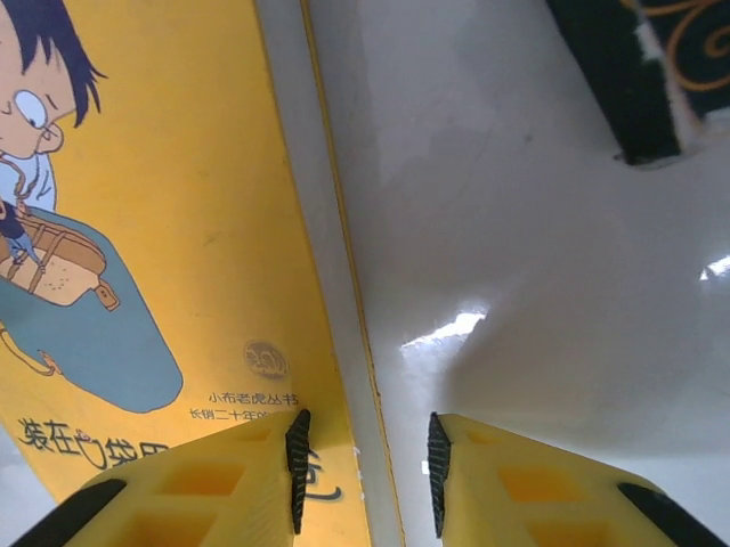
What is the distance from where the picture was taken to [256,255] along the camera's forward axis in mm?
76

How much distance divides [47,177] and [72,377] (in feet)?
0.186

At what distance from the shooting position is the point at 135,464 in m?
0.068

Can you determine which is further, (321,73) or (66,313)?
(66,313)

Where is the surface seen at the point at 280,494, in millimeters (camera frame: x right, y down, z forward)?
(-13, 35, 70)

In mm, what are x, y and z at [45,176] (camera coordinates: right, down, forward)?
(-59, -18, 83)

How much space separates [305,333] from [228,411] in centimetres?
3.1

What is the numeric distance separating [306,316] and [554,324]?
1.70 inches

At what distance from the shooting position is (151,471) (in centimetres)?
6.6

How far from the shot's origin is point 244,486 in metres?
0.063

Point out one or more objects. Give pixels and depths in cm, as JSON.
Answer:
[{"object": "book", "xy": [148, 228], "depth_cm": 8.0}]

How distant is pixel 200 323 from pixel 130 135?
36mm

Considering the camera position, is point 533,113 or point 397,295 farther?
point 397,295

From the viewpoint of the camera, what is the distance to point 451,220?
75 mm

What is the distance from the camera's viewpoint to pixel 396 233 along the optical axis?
0.080 m

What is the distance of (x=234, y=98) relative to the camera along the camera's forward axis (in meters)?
0.065

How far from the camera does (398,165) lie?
7.3cm
